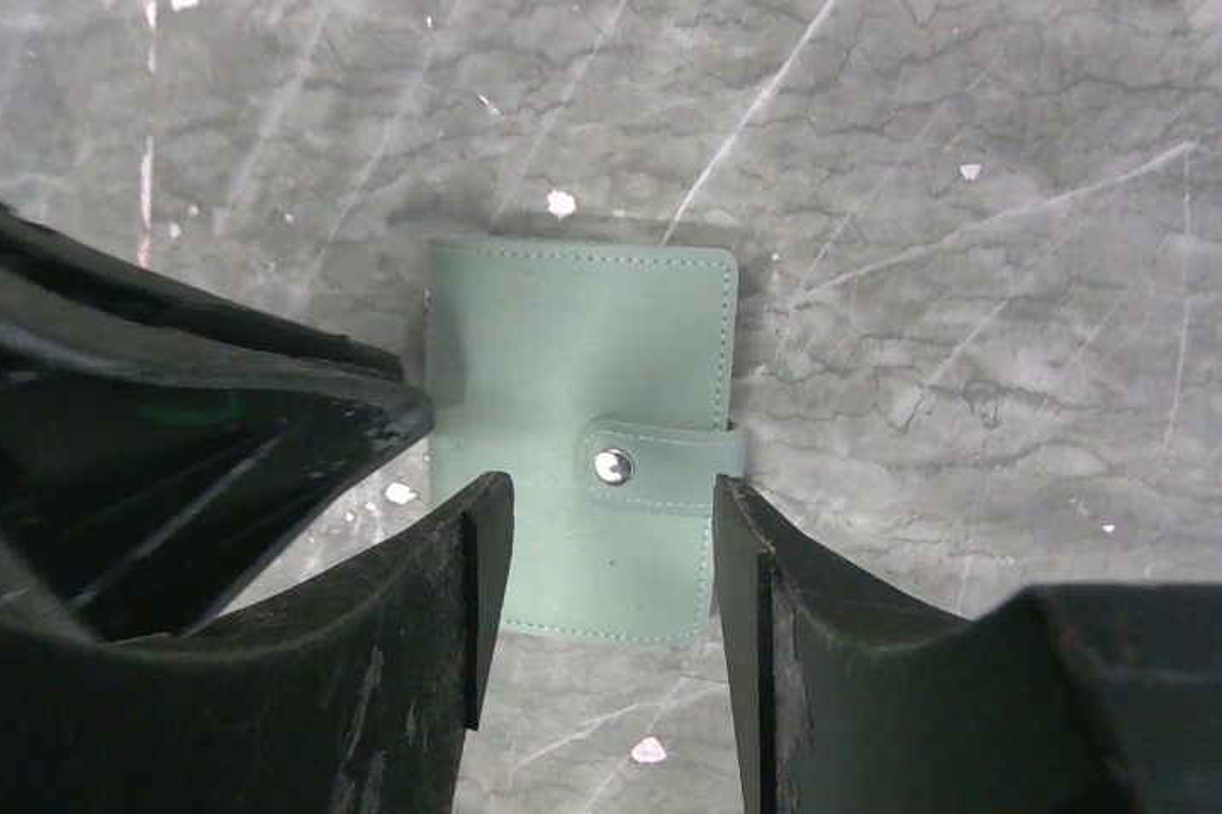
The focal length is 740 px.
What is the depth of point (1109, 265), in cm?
17.0
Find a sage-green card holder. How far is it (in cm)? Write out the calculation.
Position in the image: (579, 329)
Edge pixels: (578, 637), (590, 244)
Size in the image = √((590 - 578)² + (637 - 244)²) = 393 px
True size ≈ 10.7 cm
Distance from the camera = focal length × true size / size in the image = 740 × 10.7 / 393 = 20.1 cm
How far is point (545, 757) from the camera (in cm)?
22.7
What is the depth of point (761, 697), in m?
0.094
